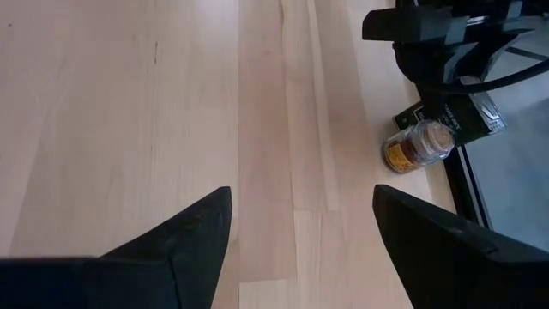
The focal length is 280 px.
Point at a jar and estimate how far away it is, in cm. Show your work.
Pixel: (420, 146)
Edge pixels: (411, 126), (425, 165)
Size in pixels = √((425 − 411)² + (165 − 126)²) = 41 px
True size ≈ 3.9 cm
Distance = focal length × true size ÷ size in pixels = 280 × 3.9 ÷ 41 = 26.6 cm
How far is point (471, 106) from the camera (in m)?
0.243
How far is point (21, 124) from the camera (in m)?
0.191
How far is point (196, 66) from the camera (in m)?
0.253
